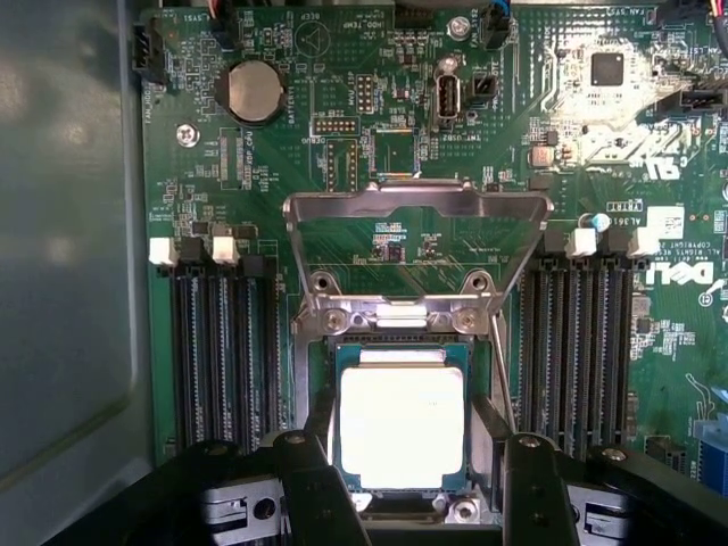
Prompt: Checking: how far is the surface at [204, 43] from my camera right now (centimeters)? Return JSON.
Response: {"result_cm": 15.3}

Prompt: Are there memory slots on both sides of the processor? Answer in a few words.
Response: Yes, on both sides.

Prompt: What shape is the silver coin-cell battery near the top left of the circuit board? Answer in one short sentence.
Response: The battery is round, like a coin.

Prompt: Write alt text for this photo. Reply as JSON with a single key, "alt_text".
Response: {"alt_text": "Overhead view of a green computer motherboard with a processor, an open metal retention frame, dark memory slots on both sides, and black gripper fingers at the bottom."}

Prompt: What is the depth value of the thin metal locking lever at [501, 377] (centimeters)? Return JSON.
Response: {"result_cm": 15.3}

